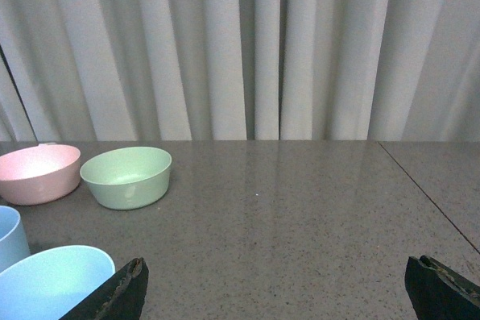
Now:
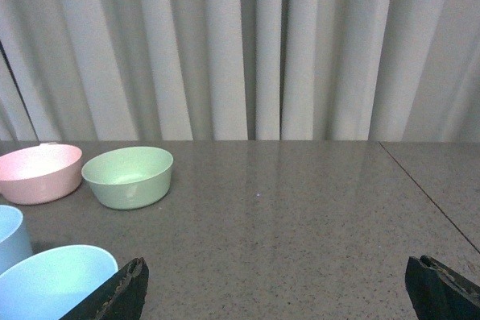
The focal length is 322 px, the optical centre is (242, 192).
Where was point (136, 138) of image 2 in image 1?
[135, 138]
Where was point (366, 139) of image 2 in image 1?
[365, 138]
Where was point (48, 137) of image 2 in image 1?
[47, 137]
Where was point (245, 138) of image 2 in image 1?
[244, 138]
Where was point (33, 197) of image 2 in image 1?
[31, 197]
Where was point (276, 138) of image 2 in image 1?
[275, 137]
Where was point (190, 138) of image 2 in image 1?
[189, 138]
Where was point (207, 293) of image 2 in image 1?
[205, 294]
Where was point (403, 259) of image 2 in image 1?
[402, 259]
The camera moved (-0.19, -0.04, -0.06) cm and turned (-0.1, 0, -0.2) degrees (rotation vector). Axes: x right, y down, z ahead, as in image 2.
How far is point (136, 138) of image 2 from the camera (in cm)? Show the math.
Same point in image 1: (135, 138)
Lens distortion: small
With the camera's turn undone = (135, 138) rotated by (0.1, 0, 0.2) degrees = (135, 137)
Parallax in x = 135 - 136 = -1 px, too small to triangulate
Depth by eye ~ 64.9 cm
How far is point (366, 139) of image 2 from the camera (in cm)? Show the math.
Same point in image 1: (365, 138)
Lens distortion: small
With the camera's turn undone = (365, 138) rotated by (0.1, 0, 0.2) degrees = (365, 138)
Parallax in x = 365 - 366 = -1 px, too small to triangulate
Depth by eye ~ 63.0 cm
